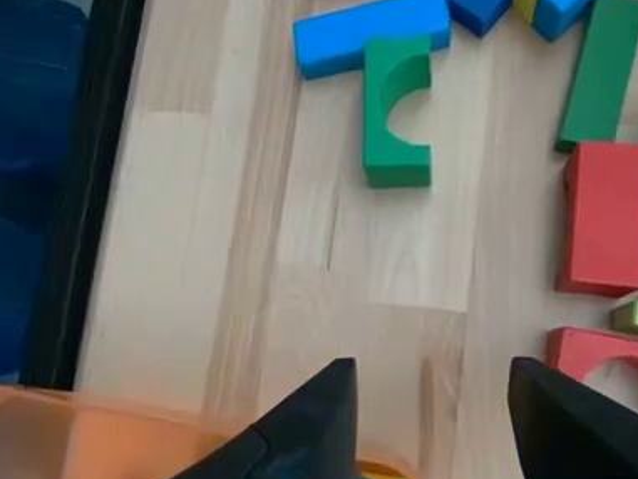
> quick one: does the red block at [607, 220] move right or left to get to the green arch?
Left.
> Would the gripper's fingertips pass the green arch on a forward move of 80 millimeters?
No.
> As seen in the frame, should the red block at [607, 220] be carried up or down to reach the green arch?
Up.
